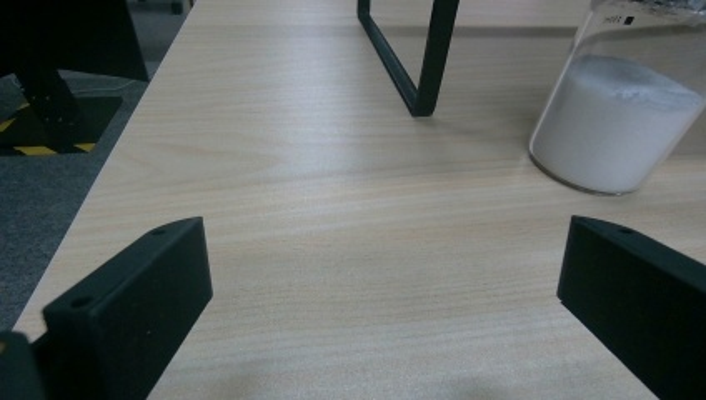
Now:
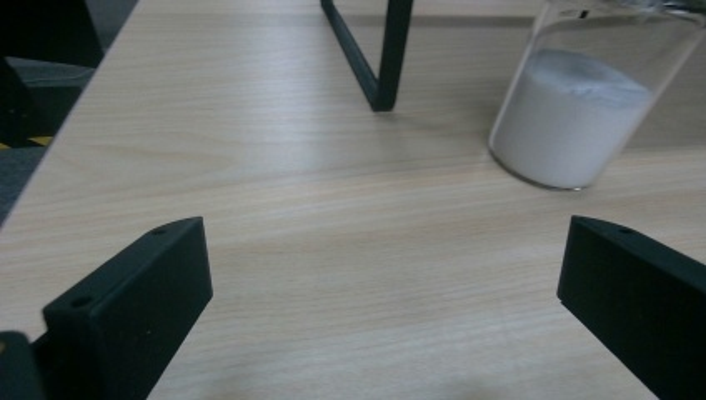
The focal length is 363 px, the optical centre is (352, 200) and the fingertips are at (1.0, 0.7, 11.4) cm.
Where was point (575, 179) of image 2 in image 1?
[620, 183]
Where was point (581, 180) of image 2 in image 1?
[627, 185]
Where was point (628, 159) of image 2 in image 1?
[680, 165]
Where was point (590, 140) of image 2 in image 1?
[636, 143]
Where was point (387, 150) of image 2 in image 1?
[425, 153]
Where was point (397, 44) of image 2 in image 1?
[439, 51]
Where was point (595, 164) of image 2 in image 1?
[641, 168]
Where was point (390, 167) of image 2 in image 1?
[428, 169]
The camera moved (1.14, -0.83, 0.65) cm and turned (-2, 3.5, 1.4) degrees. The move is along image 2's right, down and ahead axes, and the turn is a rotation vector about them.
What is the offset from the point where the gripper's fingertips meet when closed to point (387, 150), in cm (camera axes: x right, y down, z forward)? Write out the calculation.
In image 1: (425, 153)
Lens distortion: small, but the shift is too small to rely on once the turn is undone
Depth by eye: about 23.5 cm
Right of the camera = (x - centre x) * depth / focal length = (387 - 352) * 23.5 / 363 = 2.3 cm
Down from the camera = (y - centre y) * depth / focal length = (150 - 200) * 23.5 / 363 = -3.2 cm
Offset = (right, down, depth) - fingertips = (2.3, -3.2, 23.5) - (1.0, 0.7, 11.4) = (1.3, -3.9, 12.1) cm
Between the fingers? no
